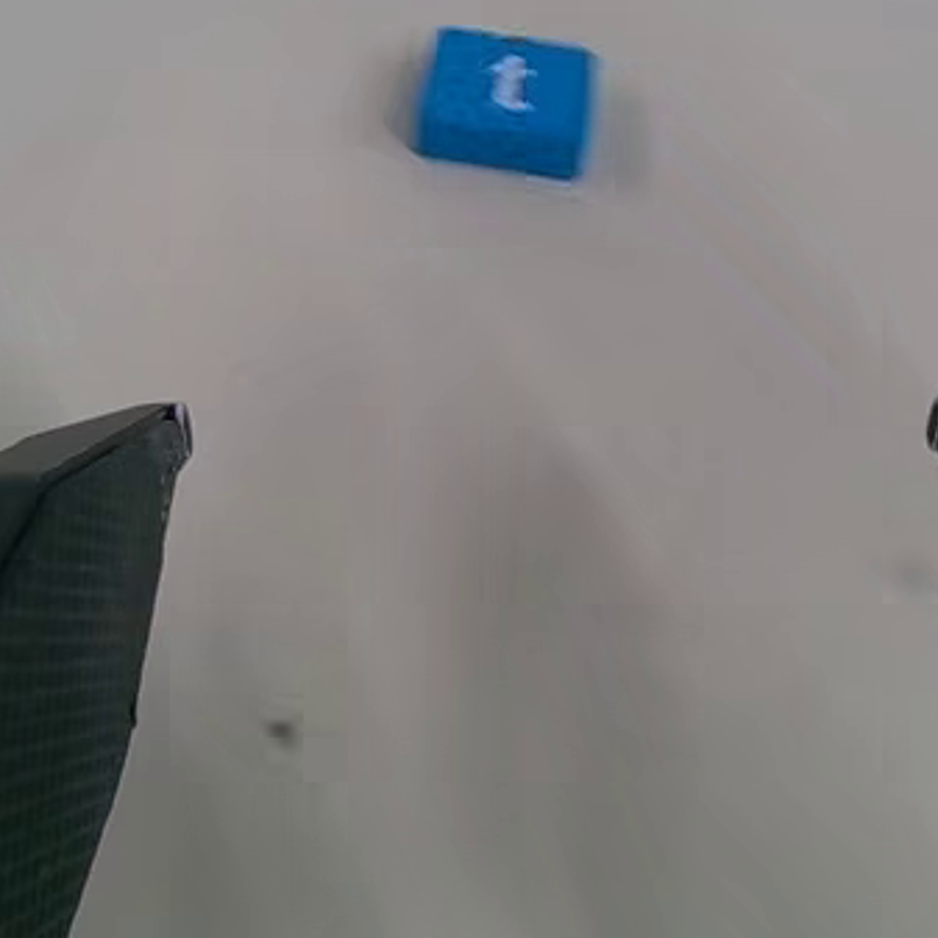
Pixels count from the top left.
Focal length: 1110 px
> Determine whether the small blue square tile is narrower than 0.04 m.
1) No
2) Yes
2)
